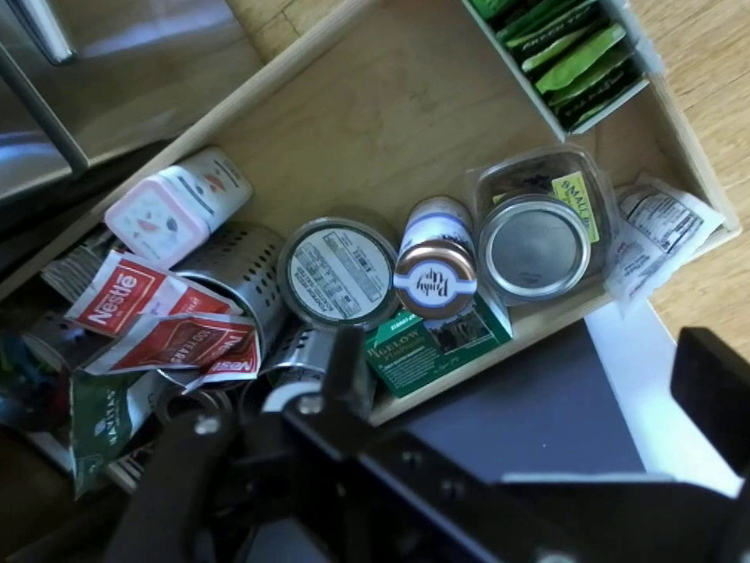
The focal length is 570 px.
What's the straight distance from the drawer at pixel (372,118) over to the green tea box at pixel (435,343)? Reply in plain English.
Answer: Going straight from the drawer at pixel (372,118) to the green tea box at pixel (435,343) covers 22.0 cm.
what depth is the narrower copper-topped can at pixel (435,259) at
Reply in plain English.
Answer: Looking through the camera, the narrower copper-topped can at pixel (435,259) is about 44.3 cm away.
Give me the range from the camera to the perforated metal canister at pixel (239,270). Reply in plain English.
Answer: The picture puts the perforated metal canister at pixel (239,270) at a depth of 49.9 cm.
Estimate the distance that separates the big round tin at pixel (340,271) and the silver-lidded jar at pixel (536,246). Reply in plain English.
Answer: The big round tin at pixel (340,271) and the silver-lidded jar at pixel (536,246) sit about 18.5 cm from each other.
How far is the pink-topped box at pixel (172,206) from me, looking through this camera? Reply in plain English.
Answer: Looking through the camera, the pink-topped box at pixel (172,206) is about 45.1 cm away.
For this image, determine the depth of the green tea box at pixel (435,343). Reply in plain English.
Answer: The green tea box at pixel (435,343) sits 53.4 cm from the camera.
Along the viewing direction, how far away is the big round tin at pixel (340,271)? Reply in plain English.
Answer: The big round tin at pixel (340,271) appears at a camera distance of 53.4 cm.
